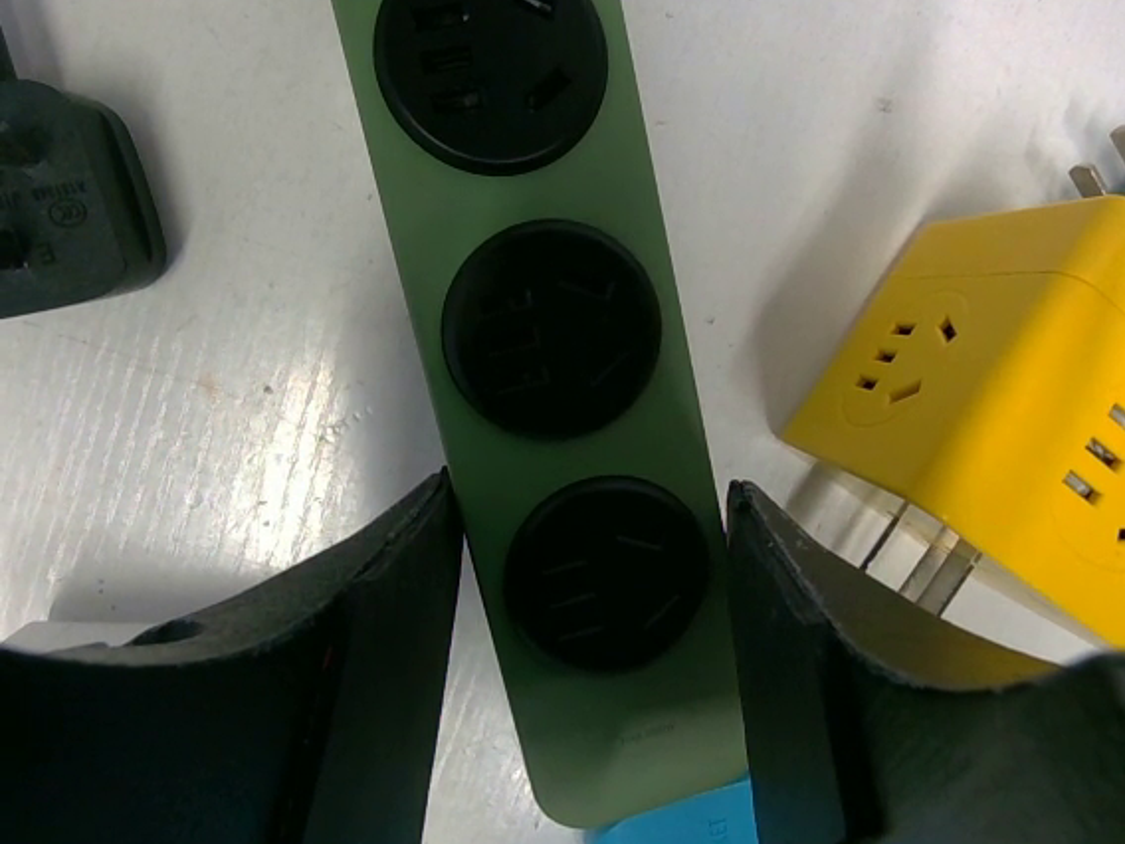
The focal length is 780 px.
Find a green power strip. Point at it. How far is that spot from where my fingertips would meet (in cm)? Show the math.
Where the fingertips would meet: pixel (600, 495), depth ≈ 14.9 cm
Green power strip: pixel (486, 46), depth ≈ 12.0 cm
Ahead = object depth - fingertip depth = 12.0 - 14.9 = -2.9 cm
Right of the fingertips ≈ -1.7 cm
Down from the fingertips ≈ -7.3 cm
Distance = sqrt(ahead^2 + right^2 + down^2) = sqrt((-2.9)^2 + (-1.7)^2 + (-7.3)^2) = 8.0 cm
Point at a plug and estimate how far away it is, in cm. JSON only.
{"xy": [82, 234], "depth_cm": 12.4}
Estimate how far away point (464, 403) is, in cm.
13.1
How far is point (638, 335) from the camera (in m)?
0.131
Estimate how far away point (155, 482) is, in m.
0.148
